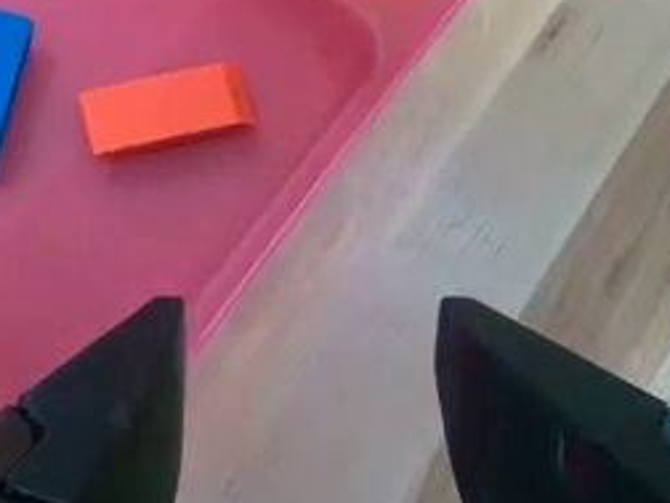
[request] If the robot was trying to centre the red eraser, did its aim overshoot to the right?
[reply] yes
[request] Seen through the back of a slide of this image, which side holds the red eraser, right or left?
[reply] right
